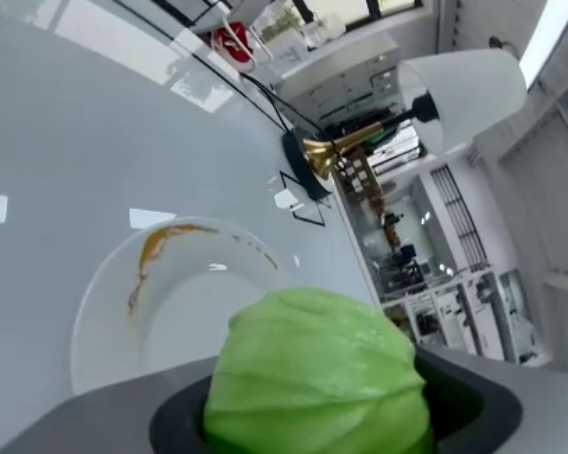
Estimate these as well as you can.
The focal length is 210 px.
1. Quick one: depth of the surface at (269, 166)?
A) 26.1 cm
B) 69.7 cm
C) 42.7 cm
A
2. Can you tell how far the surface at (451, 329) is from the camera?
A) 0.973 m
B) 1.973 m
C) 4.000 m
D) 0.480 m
B
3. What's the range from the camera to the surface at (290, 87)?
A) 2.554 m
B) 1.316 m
A
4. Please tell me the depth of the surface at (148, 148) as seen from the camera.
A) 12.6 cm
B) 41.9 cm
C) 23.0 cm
A
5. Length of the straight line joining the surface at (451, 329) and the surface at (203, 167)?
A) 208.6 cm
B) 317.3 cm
B
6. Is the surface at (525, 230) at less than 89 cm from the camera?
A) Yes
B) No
B
